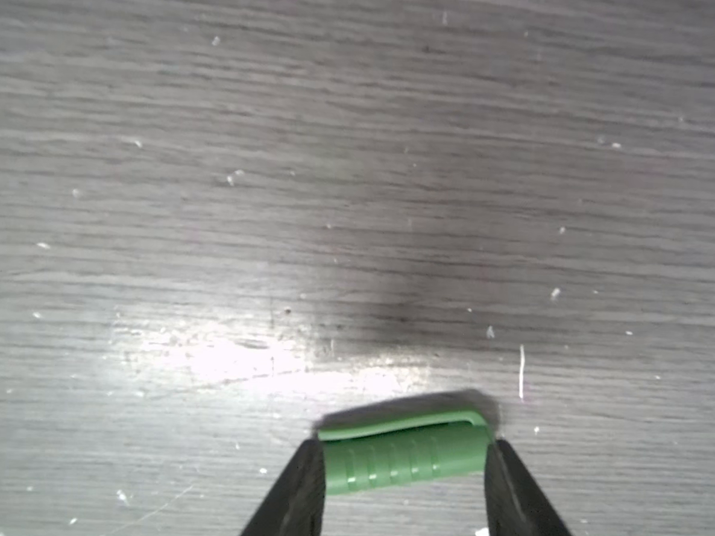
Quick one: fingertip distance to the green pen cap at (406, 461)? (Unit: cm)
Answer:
2.8 cm
